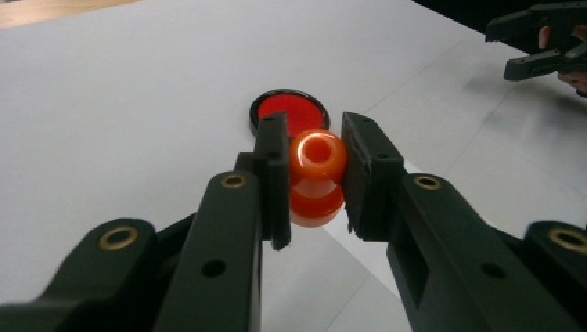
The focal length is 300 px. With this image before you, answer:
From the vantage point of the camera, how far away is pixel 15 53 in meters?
0.263

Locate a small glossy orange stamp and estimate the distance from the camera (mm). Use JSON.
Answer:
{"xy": [316, 174], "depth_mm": 100}

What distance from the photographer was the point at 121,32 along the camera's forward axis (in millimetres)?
310

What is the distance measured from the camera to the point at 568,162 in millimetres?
295

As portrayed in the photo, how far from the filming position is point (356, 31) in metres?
0.399

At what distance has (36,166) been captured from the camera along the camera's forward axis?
0.197m

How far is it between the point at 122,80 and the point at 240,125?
114mm

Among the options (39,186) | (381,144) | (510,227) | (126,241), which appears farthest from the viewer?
(510,227)

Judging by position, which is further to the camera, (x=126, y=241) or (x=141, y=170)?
(x=141, y=170)

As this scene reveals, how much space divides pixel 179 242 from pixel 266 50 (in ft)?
0.979

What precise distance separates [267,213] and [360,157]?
0.105 feet

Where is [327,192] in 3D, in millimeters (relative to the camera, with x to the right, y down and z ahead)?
(12, 9, 107)

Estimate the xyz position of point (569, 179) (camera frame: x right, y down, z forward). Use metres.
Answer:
(0.259, 0.012, 0.279)

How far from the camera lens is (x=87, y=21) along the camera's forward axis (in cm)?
31.1

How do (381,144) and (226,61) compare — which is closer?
(381,144)

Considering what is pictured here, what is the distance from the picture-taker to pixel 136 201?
0.194 m

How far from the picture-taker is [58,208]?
18.2 cm

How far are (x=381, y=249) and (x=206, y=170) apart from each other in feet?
0.438
